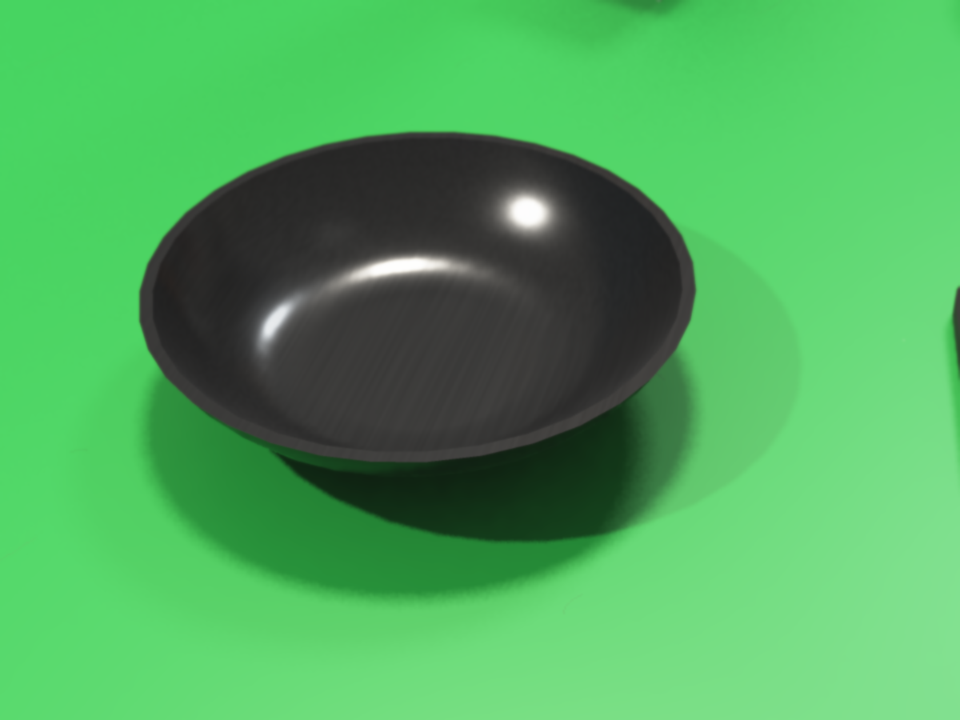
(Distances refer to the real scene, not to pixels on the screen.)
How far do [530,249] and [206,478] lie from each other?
0.10 metres

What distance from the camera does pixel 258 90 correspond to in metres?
0.51

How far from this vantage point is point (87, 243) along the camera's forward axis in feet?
1.49

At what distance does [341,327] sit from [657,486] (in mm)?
86

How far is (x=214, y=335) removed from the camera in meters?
0.40

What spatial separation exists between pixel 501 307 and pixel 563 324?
0.02 meters

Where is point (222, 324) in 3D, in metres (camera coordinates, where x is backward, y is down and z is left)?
(-0.409, -0.008, 0.058)

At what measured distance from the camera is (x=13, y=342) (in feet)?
1.39

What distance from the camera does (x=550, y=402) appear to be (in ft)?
1.30

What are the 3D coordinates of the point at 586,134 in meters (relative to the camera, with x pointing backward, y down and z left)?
(-0.489, -0.061, -0.028)

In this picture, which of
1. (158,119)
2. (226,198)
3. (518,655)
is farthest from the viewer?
(158,119)

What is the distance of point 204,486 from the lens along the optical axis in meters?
0.38

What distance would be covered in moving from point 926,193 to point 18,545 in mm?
241

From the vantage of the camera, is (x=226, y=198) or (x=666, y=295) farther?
(x=226, y=198)

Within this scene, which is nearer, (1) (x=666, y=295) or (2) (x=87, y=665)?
(2) (x=87, y=665)

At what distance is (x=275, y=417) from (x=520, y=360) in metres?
0.06

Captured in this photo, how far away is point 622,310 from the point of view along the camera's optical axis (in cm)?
40.8

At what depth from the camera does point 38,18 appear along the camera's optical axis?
0.55 metres

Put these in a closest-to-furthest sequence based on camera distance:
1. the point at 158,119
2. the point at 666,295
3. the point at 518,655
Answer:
the point at 518,655
the point at 666,295
the point at 158,119

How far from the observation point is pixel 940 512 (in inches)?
14.65

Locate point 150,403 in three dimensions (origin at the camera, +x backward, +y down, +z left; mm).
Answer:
(-405, 10, 73)

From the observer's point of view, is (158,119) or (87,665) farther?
(158,119)

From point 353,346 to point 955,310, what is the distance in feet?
0.45
